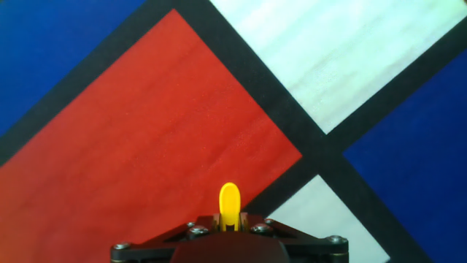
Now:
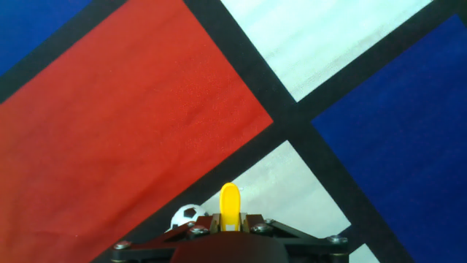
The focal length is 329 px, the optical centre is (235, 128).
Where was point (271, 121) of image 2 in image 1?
[300, 156]
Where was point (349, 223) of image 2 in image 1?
[387, 257]
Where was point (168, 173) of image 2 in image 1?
[195, 216]
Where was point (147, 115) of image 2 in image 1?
[168, 157]
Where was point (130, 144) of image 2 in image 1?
[153, 188]
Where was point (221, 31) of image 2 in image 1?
[241, 65]
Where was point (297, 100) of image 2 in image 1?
[326, 132]
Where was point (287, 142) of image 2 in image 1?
[318, 176]
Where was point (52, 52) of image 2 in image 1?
[64, 97]
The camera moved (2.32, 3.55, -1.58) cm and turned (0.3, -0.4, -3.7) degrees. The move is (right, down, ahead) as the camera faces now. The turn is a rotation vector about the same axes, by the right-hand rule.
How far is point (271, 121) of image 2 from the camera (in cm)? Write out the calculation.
In image 1: (300, 156)
Lens distortion: small
With the camera's turn undone = (300, 156) rotated by (-0.3, 0.4, 3.7) degrees = (300, 162)
Disparity in y = 162 - 121 = 41 px
Pixels from centre = 162 - 128 = 34 px
Depth = (focal length * move down - pixels from centre * move ahead) / disparity = (329 * 3.55 - 34 * (-1.58)) / 41 = (1167.95 - (-53.72)) / 41 = 1221.67 / 41 = 29.8 cm
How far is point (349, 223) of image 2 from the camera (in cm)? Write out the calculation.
In image 1: (387, 257)
Lens distortion: small
With the camera's turn undone = (387, 257) rotated by (-0.3, 0.4, 3.7) degrees = (381, 269)
Disparity in y = 269 - 223 = 46 px
Pixels from centre = 269 - 128 = 141 px
Depth = (focal length * move down - pixels from centre * move ahead) / disparity = (329 * 3.55 - 141 * (-1.58)) / 46 = (1167.95 - (-222.78)) / 46 = 1390.73 / 46 = 30.2 cm
